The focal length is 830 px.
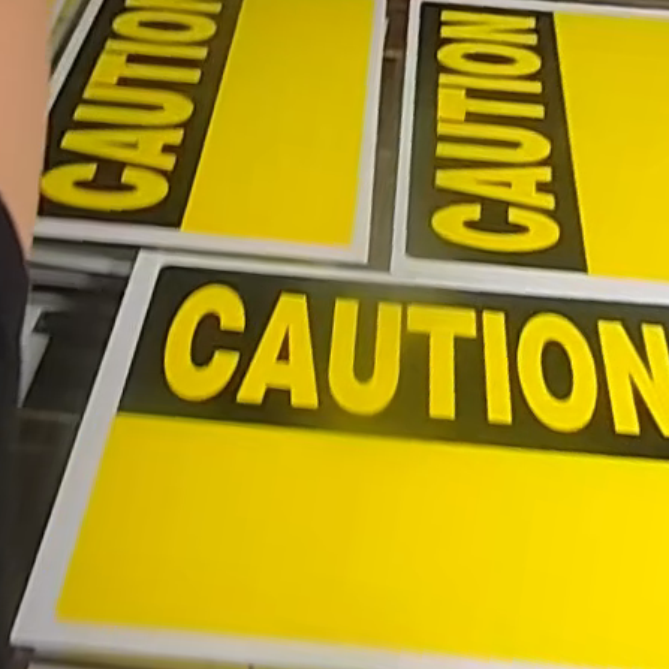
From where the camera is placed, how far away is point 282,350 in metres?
0.48

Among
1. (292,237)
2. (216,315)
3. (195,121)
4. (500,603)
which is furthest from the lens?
(195,121)

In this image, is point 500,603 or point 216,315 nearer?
point 500,603

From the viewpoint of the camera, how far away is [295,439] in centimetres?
43.8

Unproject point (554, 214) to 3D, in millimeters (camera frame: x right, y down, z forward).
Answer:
(150, -82, 567)

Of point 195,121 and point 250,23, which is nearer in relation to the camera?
point 195,121

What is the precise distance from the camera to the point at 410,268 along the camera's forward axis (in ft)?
1.75

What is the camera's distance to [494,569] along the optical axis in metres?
0.42

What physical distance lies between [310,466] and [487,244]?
0.685ft

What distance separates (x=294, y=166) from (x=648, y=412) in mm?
293

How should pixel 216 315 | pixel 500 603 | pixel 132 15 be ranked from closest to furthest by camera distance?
pixel 500 603, pixel 216 315, pixel 132 15

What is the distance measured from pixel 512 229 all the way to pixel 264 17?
30.9 cm

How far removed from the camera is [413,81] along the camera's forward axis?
66.2cm

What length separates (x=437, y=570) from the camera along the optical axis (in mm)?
419

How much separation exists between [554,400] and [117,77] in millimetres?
417

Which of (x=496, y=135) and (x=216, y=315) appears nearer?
(x=216, y=315)

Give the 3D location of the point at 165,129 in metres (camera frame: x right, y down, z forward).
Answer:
(-0.123, -0.149, 0.611)

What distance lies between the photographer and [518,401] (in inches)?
18.15

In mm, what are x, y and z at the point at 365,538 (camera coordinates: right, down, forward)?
(16, 104, 421)

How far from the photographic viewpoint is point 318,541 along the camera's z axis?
417 millimetres

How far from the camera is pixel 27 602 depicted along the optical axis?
1.221 ft

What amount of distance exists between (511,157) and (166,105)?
258 mm

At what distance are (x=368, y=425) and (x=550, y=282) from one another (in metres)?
0.17
